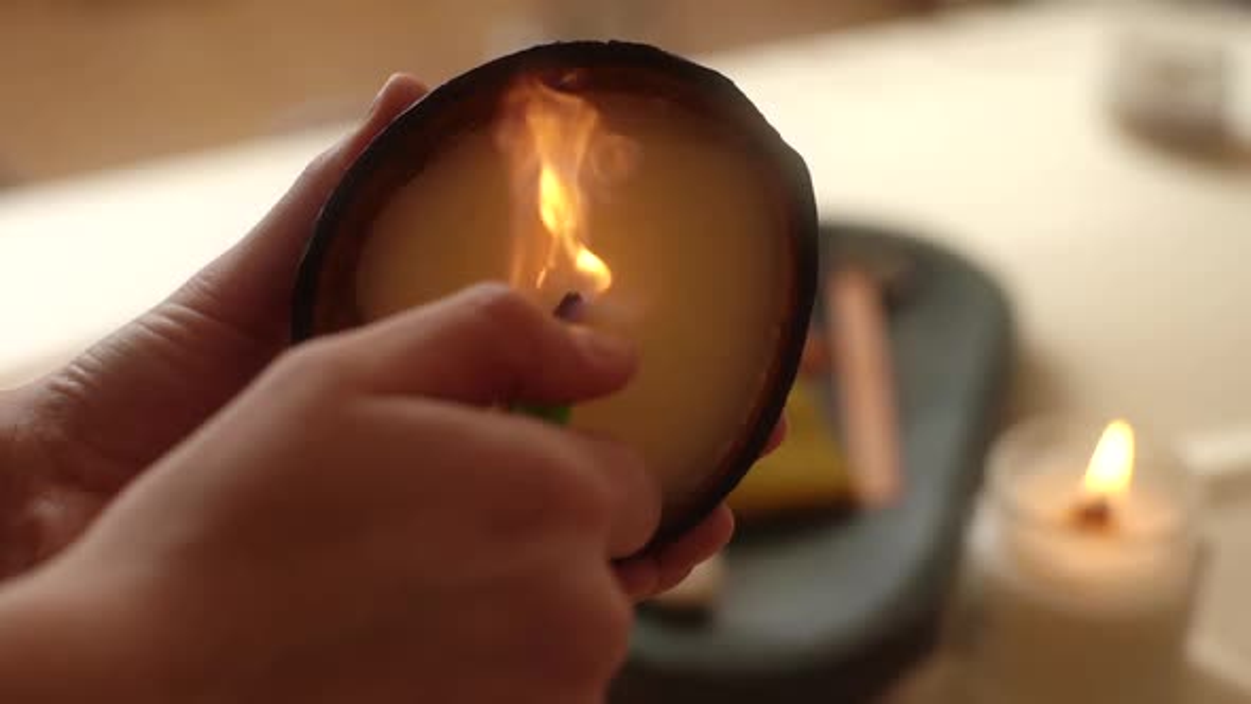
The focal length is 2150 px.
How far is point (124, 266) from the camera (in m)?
0.887
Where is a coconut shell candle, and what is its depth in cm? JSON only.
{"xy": [598, 238], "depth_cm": 46.2}
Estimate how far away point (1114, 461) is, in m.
0.623
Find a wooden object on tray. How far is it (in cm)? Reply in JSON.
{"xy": [864, 382], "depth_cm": 74.0}
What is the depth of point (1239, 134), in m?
0.983
